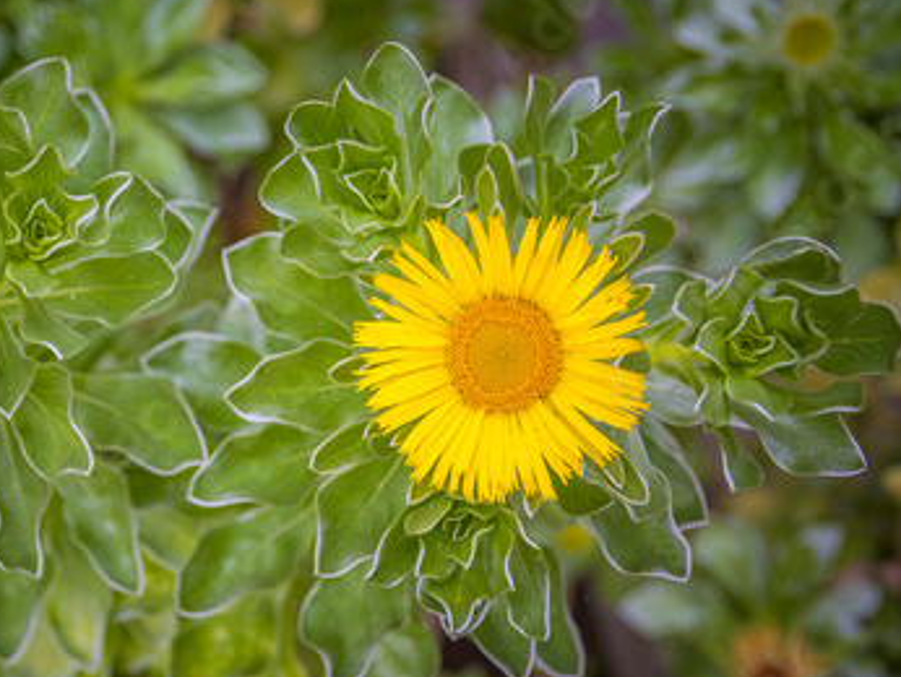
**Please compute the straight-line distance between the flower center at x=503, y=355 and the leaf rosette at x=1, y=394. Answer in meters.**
0.090 meters.

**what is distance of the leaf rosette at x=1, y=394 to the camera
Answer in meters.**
0.260 meters.

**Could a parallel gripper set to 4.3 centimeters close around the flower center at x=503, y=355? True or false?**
True.

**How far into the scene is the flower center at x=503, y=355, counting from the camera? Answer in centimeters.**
24.8 centimeters.

